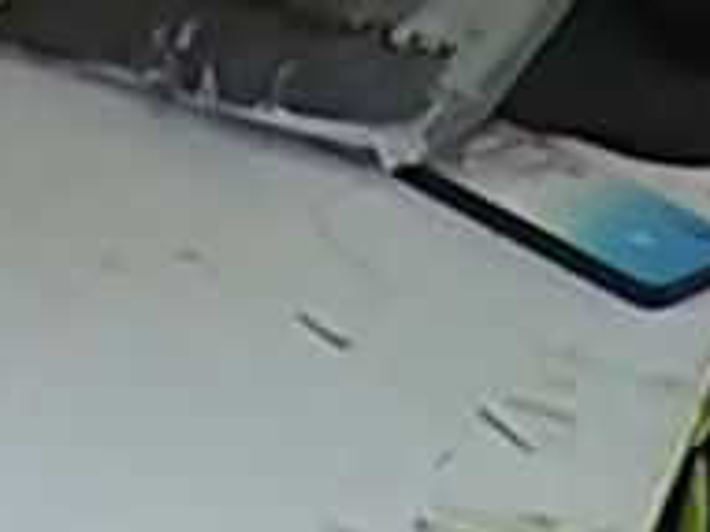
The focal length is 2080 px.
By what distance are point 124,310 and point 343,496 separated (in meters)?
0.144

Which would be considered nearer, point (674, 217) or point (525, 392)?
point (525, 392)

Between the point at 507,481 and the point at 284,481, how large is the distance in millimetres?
84

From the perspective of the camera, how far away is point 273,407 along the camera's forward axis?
0.782 meters

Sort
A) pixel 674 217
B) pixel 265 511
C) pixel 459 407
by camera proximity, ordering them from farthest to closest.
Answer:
pixel 674 217 → pixel 459 407 → pixel 265 511

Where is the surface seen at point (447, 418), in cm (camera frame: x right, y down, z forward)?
(3.5, 5.8, 79.2)

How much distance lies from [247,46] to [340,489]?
0.298 metres

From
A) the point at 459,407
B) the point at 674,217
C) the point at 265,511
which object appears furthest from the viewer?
the point at 674,217

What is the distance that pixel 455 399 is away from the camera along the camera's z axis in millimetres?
805

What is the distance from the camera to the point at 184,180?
917mm

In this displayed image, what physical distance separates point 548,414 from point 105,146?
0.835 ft

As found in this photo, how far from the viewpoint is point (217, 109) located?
0.958 m

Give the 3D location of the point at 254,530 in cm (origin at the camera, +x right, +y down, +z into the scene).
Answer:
(-3.5, 9.1, 71.4)

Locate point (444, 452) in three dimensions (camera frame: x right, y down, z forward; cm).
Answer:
(3.3, 6.9, 77.3)

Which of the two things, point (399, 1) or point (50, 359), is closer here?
point (50, 359)

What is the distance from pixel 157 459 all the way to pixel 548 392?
165mm

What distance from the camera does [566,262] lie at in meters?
0.923

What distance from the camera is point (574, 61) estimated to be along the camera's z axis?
1.037 metres

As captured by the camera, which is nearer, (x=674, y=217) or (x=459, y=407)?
(x=459, y=407)

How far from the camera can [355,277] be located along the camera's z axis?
2.877 feet

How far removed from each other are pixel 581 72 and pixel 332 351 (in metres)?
0.276

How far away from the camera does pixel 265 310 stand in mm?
847

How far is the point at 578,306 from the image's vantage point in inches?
34.97
